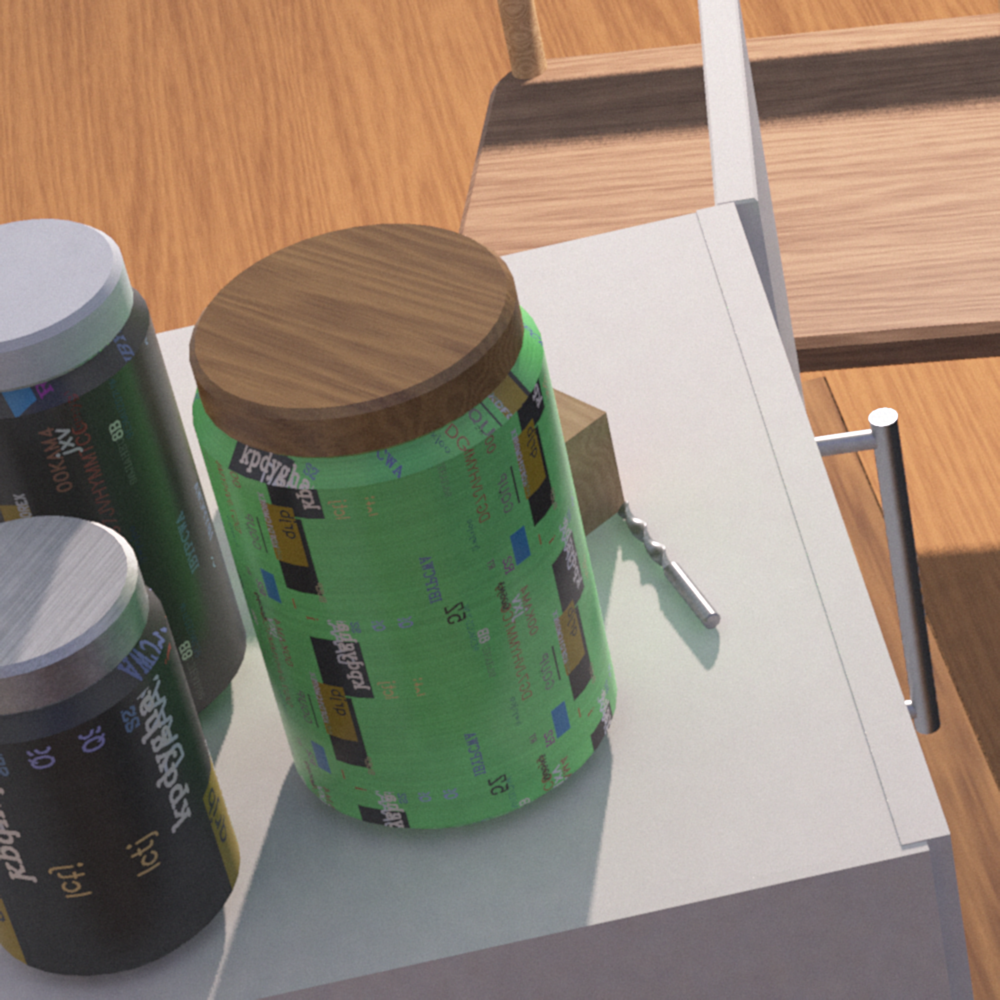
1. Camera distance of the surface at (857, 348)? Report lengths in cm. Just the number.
224.9
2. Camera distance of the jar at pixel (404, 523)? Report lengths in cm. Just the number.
80.2
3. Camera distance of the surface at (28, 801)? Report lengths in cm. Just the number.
80.6
